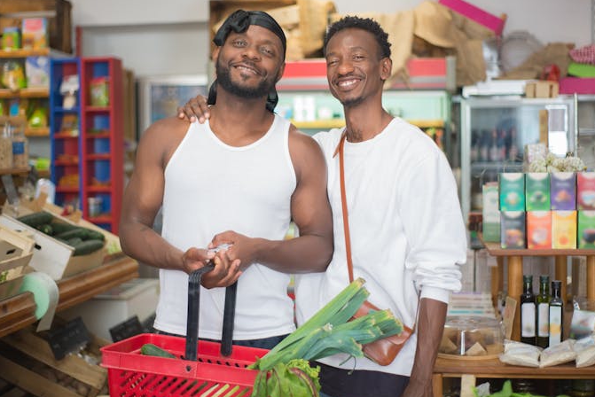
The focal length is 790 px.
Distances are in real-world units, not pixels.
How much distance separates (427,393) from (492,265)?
7.58 ft

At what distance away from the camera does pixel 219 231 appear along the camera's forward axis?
6.59 feet

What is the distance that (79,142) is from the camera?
7.67 meters

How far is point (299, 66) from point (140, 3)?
2.65 metres

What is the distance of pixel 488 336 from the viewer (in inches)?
122

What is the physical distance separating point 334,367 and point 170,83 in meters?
6.53

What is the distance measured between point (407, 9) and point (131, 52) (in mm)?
2911

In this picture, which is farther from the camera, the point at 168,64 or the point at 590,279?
the point at 168,64

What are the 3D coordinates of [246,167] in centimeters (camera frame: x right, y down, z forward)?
(-13, -8, 202)

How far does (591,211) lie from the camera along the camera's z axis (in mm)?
3275

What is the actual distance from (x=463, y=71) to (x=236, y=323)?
4953 mm

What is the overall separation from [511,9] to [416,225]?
6.04m

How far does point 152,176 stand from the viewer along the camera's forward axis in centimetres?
207

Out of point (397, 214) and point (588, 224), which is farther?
point (588, 224)

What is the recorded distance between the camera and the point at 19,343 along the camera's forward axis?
363cm

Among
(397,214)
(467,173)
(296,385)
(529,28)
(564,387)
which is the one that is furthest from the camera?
(529,28)

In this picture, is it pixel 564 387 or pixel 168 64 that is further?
pixel 168 64

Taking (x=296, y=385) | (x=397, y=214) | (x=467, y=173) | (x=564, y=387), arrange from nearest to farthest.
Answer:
(x=296, y=385) < (x=397, y=214) < (x=564, y=387) < (x=467, y=173)

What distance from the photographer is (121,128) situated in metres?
7.83

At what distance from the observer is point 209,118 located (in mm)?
2118

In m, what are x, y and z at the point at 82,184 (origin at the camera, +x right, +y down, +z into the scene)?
(-2.08, -0.13, 7.71)

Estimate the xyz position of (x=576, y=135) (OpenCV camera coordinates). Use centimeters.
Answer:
(223, -51, 634)

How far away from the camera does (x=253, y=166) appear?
202cm
